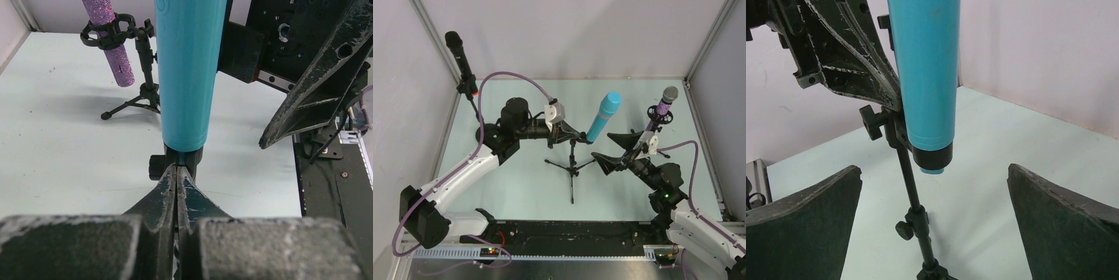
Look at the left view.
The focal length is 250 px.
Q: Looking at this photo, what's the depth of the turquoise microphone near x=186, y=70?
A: The turquoise microphone near x=186, y=70 sits about 12.5cm away.
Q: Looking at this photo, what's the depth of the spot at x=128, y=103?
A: The spot at x=128, y=103 sits about 51.2cm away.
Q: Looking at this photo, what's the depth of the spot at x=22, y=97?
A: The spot at x=22, y=97 sits about 57.5cm away.
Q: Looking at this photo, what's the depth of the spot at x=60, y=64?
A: The spot at x=60, y=64 sits about 63.3cm away.
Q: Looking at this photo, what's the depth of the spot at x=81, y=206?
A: The spot at x=81, y=206 sits about 43.5cm away.
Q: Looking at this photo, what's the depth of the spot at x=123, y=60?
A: The spot at x=123, y=60 sits about 45.7cm away.
